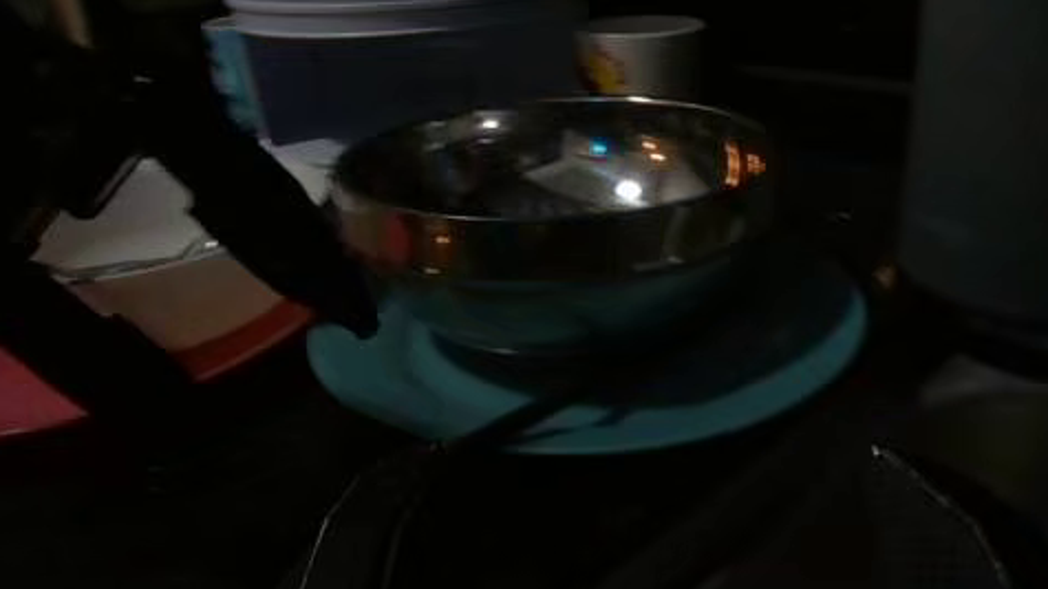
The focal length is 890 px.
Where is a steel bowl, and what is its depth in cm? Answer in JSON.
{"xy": [537, 259], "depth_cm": 27.9}
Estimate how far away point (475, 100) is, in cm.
55.4
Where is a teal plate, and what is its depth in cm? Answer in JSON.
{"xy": [793, 336], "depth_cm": 33.5}
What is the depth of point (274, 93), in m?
0.562
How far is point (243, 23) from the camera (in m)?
0.545
